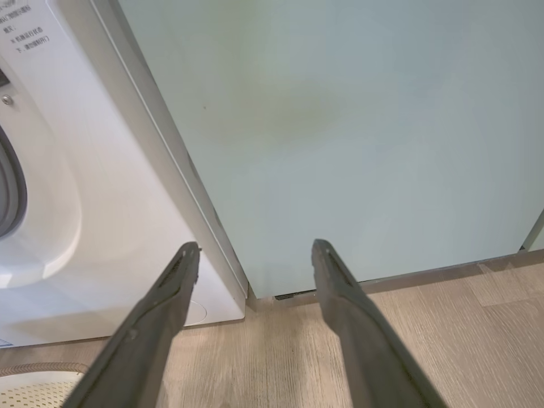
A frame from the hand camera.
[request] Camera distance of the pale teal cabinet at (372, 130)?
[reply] around 27.1 cm
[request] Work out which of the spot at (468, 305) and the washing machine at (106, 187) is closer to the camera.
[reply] the washing machine at (106, 187)
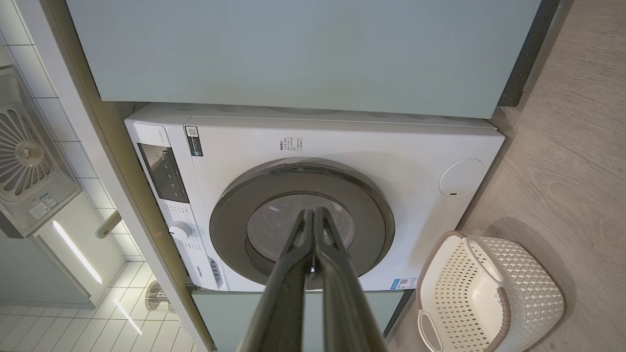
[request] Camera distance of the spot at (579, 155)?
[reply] around 40.4 cm
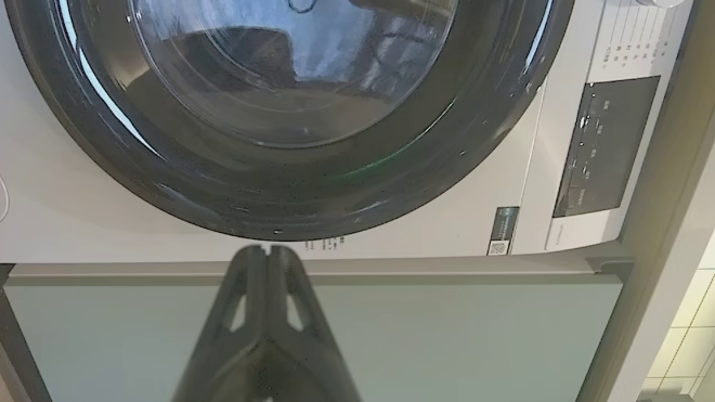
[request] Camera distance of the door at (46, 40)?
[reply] around 43.4 cm
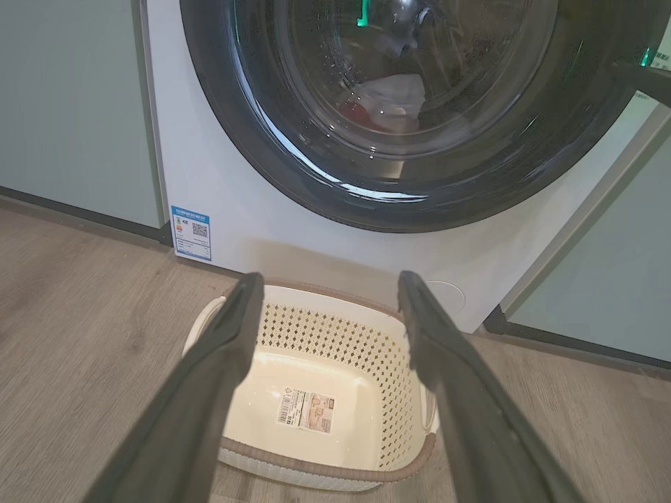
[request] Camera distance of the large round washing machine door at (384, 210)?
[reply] around 46.4 cm
